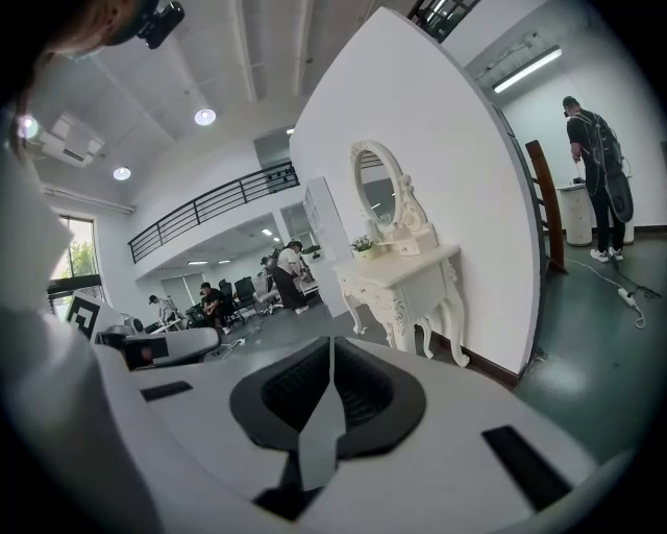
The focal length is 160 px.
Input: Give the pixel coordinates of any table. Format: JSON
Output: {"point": [401, 278]}
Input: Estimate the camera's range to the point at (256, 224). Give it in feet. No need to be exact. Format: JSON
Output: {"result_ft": 14}
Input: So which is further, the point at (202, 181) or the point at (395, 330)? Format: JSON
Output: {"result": "point at (202, 181)"}
